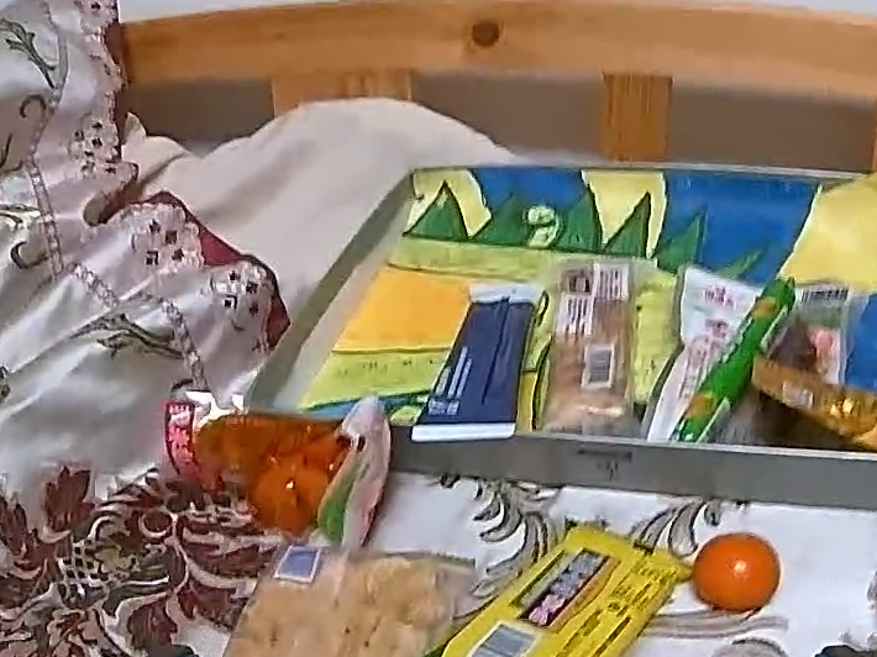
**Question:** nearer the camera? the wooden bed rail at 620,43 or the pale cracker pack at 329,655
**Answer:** the pale cracker pack

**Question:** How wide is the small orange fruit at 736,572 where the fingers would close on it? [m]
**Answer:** ~0.034 m

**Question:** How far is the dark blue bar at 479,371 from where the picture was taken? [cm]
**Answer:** ~43.4 cm

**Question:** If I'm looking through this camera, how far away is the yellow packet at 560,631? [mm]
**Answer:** ~317 mm

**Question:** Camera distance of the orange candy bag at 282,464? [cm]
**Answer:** ~38.9 cm

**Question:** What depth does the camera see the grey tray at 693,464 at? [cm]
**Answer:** ~38.1 cm

